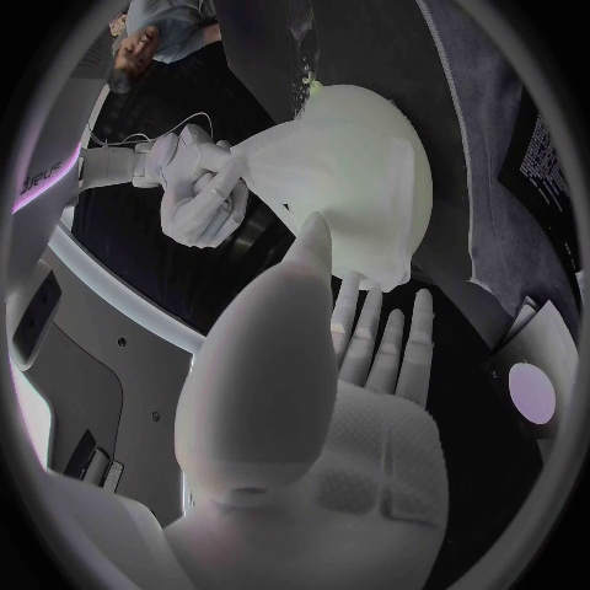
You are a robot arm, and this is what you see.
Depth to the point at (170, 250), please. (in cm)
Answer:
95.6 centimetres
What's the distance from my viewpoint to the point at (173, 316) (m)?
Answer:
1.195 metres
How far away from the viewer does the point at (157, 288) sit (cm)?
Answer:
103.2 centimetres
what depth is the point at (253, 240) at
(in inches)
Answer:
48.0 inches
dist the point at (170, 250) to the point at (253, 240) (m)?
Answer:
0.630 metres
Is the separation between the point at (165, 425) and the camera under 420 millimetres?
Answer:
No
